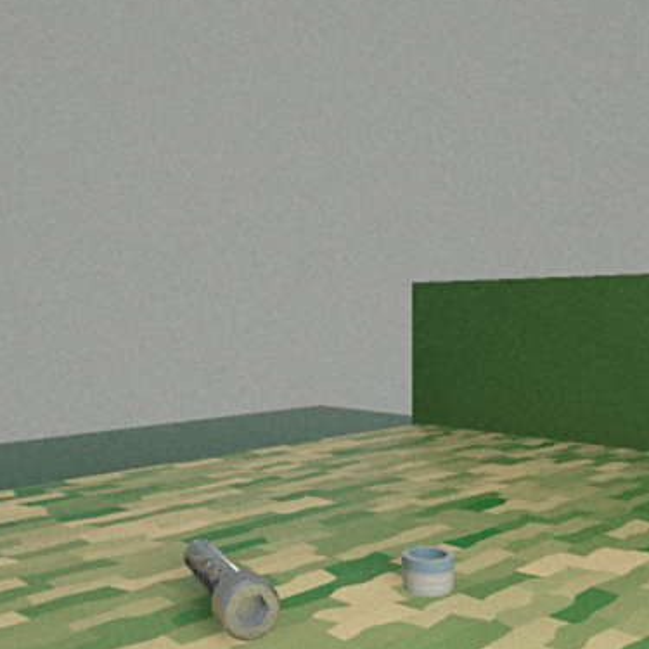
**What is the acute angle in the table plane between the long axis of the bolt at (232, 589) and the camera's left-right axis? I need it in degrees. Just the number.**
67

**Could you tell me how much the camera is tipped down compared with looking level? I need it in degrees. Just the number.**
1

